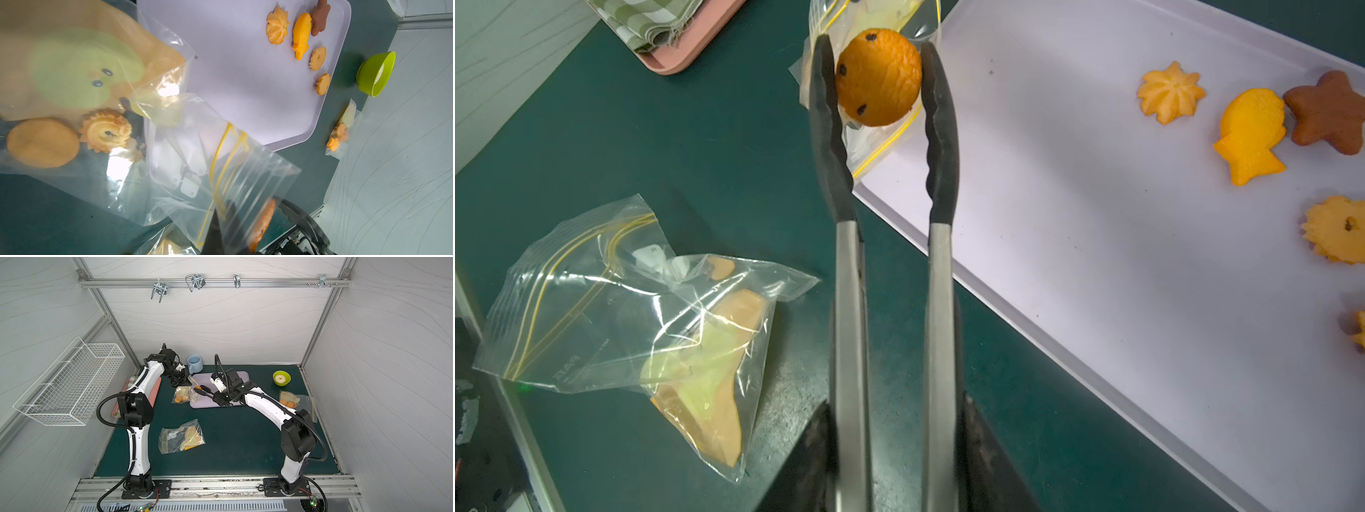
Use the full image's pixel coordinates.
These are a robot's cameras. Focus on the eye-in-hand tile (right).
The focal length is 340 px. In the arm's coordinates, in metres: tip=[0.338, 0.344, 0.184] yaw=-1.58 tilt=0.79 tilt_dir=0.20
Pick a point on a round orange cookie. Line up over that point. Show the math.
Round orange cookie: at (879, 76)
Going straight down, the gripper lands at: (894, 425)
Gap right in the image: about -0.005 m
Gap up in the image: about 0.104 m
Image right, in the arm's axes = (cos(yaw), sin(yaw)) = (cos(-1.58), sin(-1.58)) = (-0.009, -1.000)
Image up, in the arm's axes = (-sin(yaw), cos(yaw)) = (1.000, -0.009)
Move = gap right * image right + gap up * image up = -0.005 * (-0.009, -1.000) + 0.104 * (1.000, -0.009) = (0.104, 0.004) m
Target = tip + move = (0.338, 0.344) + (0.104, 0.004) = (0.442, 0.348) m
Distance to move = sqrt(0.104^2 + 0.004^2) = 0.104 m
Lined up before the move (within 0.02 m)? 0.104 >= 0.02, so no
